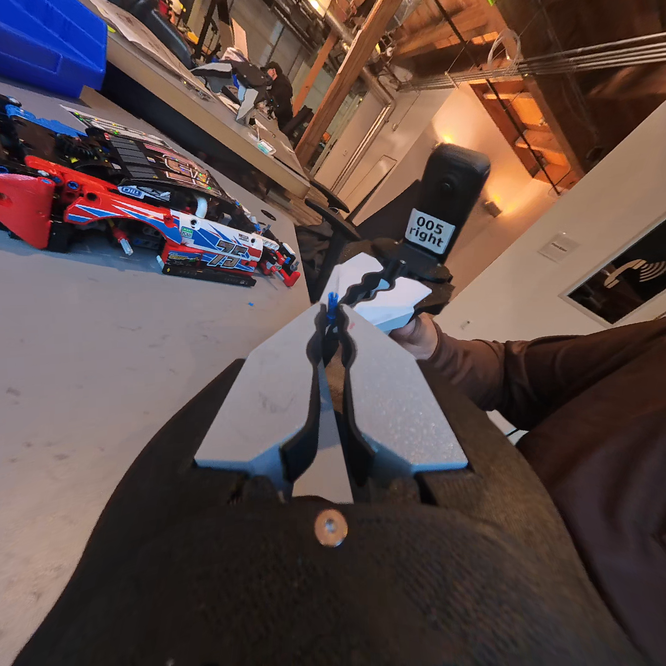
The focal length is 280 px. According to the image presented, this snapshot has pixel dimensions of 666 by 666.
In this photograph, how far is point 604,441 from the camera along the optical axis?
9.23 inches

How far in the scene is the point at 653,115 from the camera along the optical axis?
227.6 cm

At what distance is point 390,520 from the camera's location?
0.051 meters

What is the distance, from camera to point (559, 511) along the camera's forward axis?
220 millimetres

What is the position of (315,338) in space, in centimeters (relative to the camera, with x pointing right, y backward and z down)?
(-0.7, -10.5, 0.2)

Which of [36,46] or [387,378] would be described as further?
[36,46]

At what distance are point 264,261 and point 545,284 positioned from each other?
9.515 feet

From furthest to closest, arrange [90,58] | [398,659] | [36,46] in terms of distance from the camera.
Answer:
[90,58] > [36,46] > [398,659]

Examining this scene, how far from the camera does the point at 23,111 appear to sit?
203 millimetres

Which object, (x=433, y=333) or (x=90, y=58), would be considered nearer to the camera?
(x=433, y=333)

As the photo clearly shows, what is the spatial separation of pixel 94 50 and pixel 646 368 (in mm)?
754

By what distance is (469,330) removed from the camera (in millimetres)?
2880

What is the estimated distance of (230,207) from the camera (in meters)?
0.271

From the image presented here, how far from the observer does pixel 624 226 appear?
217.5cm

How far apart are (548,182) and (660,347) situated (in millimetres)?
5658

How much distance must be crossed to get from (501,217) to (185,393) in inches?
230.27

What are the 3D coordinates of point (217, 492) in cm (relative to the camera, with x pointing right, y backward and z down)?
(-2.4, -5.9, 3.3)
